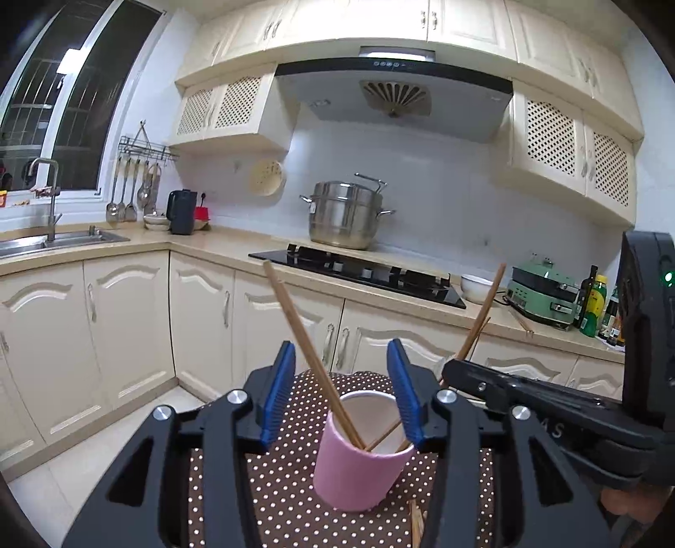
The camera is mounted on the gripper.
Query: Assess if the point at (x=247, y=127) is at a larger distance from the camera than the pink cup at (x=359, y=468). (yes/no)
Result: Yes.
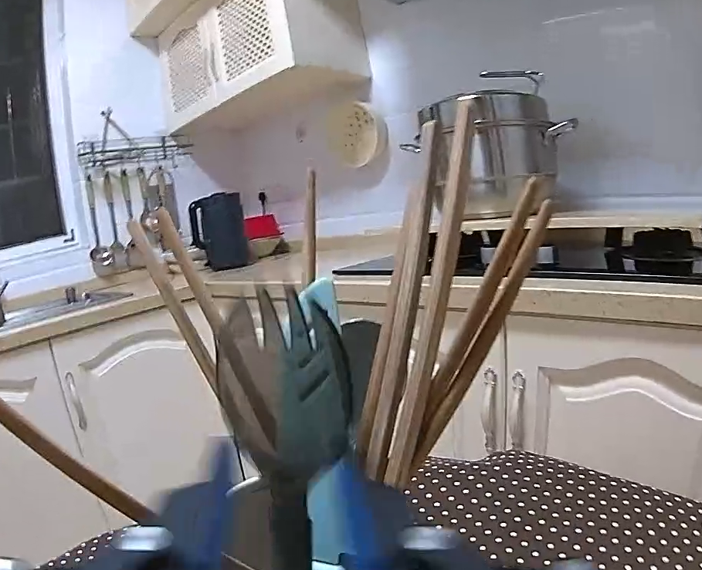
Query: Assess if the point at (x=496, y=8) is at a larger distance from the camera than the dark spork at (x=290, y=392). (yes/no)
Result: Yes.
